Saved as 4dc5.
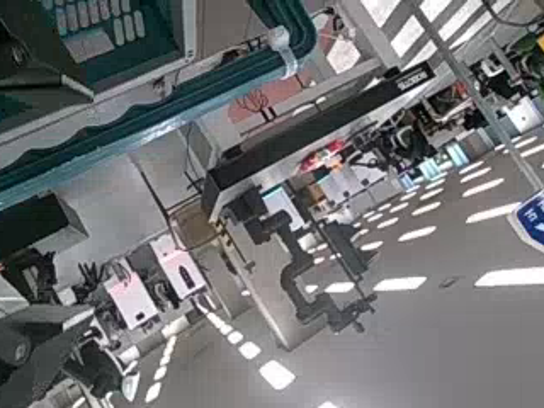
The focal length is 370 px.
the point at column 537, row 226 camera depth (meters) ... 1.75
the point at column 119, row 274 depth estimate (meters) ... 5.66
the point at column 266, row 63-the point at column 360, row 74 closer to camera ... point at column 266, row 63
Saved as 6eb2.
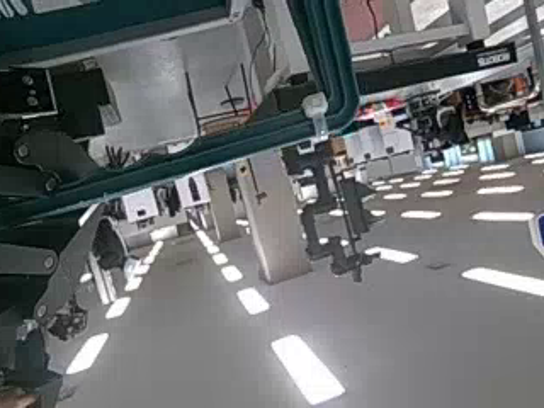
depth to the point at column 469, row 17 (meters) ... 1.69
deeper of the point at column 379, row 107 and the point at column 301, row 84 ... point at column 379, row 107
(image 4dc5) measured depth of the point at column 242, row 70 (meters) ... 0.14
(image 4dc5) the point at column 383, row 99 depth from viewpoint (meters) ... 1.69
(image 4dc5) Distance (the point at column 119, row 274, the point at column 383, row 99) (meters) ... 5.15
